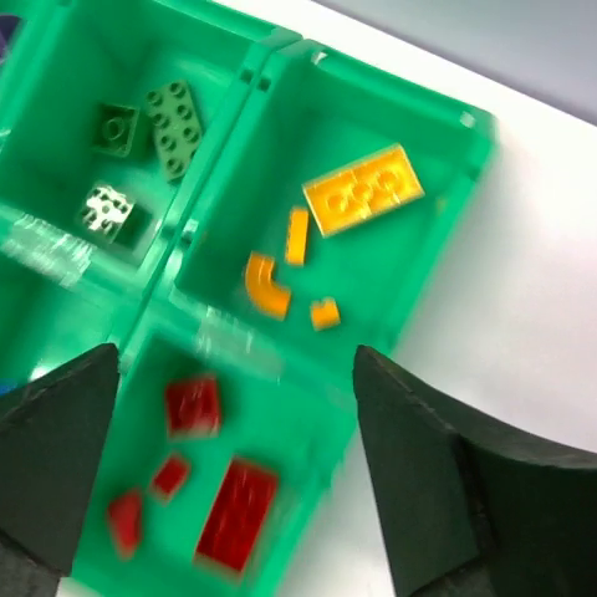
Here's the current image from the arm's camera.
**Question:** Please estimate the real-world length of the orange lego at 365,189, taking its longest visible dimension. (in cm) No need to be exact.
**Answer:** About 6 cm.

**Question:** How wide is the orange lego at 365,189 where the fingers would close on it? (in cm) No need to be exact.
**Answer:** About 4 cm.

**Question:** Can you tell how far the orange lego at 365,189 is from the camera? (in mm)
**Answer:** About 294 mm.

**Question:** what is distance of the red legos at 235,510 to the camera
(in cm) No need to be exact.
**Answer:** About 29 cm.

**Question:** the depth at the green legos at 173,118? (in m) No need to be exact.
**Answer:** About 0.32 m.

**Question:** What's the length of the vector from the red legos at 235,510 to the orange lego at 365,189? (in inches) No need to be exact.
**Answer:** About 8 in.

